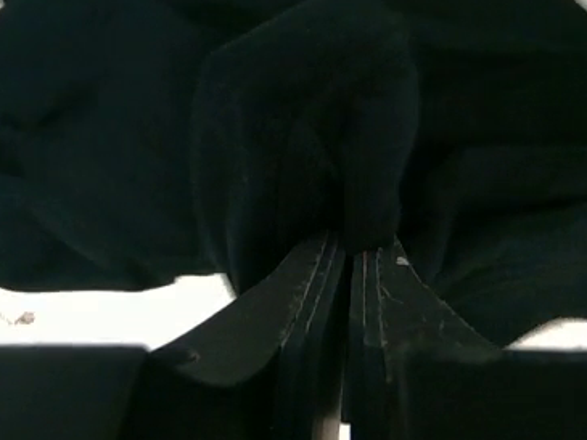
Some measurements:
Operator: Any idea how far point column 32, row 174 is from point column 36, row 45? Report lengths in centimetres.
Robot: 5.5 cm.
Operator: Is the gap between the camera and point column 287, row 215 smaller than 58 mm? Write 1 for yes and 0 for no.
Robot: 0
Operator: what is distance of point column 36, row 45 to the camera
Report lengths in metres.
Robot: 0.261 m.
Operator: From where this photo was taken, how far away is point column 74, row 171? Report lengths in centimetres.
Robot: 27.5 cm.
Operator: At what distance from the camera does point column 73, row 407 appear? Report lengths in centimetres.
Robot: 4.0 cm.
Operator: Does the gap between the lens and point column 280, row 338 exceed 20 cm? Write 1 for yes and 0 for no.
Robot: 0
